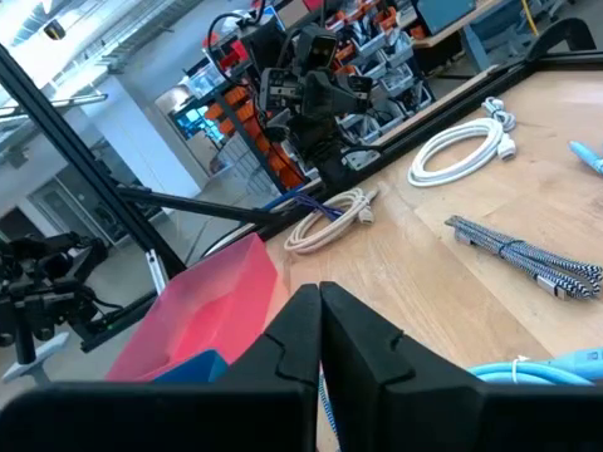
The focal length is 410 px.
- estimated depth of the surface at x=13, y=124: 456 cm.
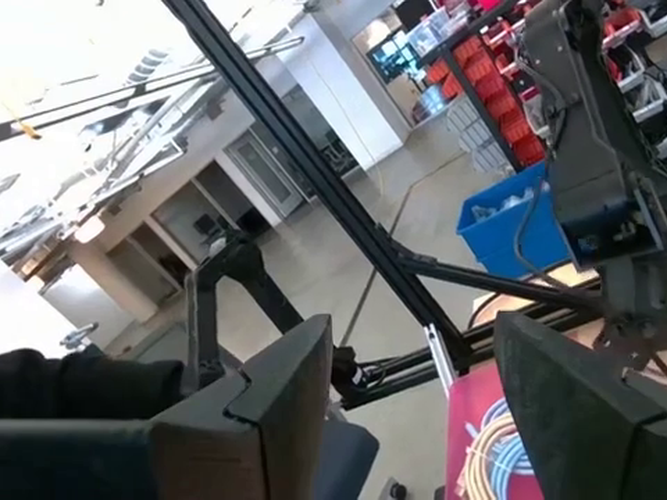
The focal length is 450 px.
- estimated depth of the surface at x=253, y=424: 6 cm.
